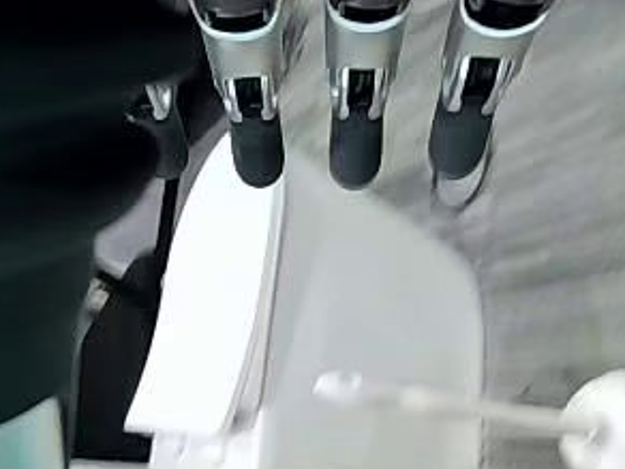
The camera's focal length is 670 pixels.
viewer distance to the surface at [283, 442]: 0.78 m.
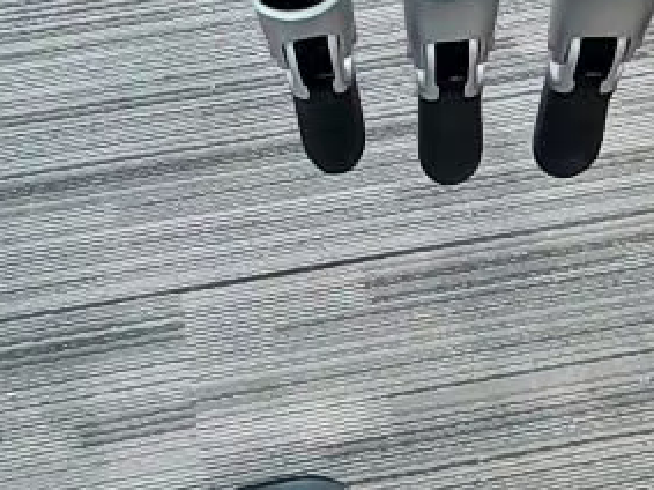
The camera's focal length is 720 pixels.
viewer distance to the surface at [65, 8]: 0.68 m.
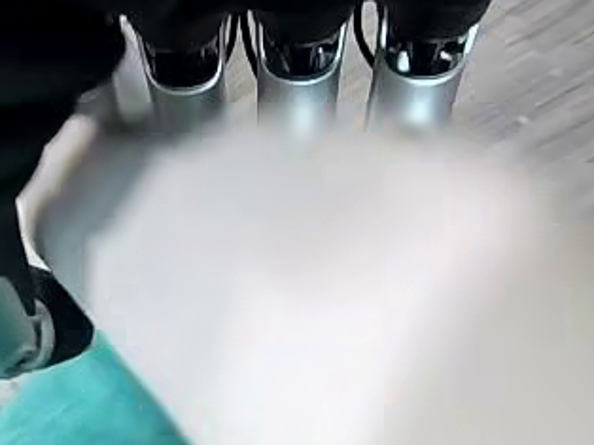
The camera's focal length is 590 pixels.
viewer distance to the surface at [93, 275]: 0.08 m.
